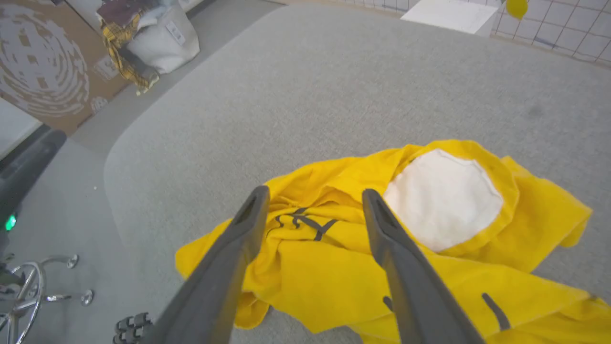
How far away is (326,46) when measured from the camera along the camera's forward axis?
1.109ft

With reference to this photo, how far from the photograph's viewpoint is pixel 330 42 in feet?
1.120

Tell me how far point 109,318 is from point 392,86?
3.082ft

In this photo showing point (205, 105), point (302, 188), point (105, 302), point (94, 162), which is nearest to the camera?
point (302, 188)

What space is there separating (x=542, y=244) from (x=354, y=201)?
10.8cm

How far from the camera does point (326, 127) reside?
0.824 feet

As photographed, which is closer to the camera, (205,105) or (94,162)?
(205,105)

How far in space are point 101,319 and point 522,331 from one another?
0.965 m

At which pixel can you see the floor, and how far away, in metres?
(72,157), 1.187 metres

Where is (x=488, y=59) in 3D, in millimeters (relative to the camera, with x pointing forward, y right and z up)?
(249, 198, 121)

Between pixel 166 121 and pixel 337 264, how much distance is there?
363 millimetres

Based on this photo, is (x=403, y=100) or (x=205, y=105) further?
(x=205, y=105)

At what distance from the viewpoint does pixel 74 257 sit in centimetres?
81.1

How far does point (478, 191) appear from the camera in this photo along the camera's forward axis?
141 millimetres

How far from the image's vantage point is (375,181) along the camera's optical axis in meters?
0.173

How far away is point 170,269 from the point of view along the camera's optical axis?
23.6cm

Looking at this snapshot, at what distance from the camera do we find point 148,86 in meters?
1.250

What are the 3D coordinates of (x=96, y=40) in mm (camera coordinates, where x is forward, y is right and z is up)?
(1097, -1019, 633)
